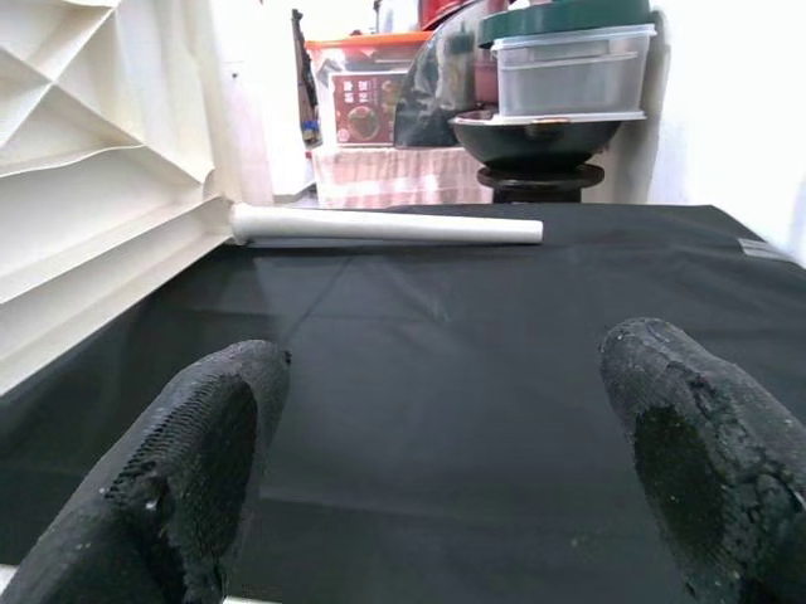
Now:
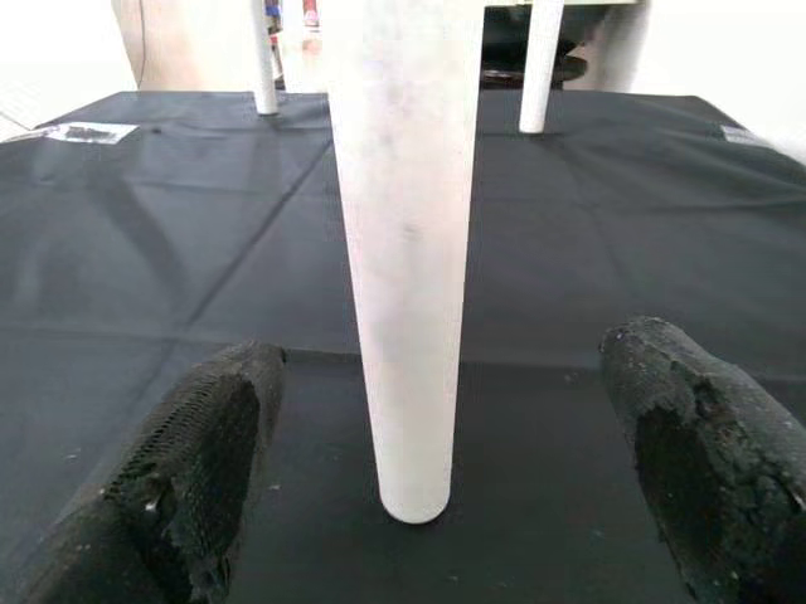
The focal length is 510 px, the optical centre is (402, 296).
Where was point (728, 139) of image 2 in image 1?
[746, 252]
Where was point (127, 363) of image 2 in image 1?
hidden
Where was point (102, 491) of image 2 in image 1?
on the gripper
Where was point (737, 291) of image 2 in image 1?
hidden
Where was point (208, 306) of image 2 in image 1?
hidden
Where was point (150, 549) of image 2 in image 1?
on the gripper
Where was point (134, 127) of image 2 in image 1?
hidden
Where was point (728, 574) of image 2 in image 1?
on the gripper
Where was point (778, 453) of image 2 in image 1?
on the gripper
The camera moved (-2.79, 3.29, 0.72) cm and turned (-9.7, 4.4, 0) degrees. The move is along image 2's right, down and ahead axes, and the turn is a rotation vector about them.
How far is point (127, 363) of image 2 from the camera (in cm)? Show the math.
In image 1: hidden, so can't triangulate
Depth ≈ 29.7 cm
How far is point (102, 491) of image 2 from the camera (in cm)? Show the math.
In image 1: it moves with the camera, so can't triangulate
Depth ≈ 6.1 cm
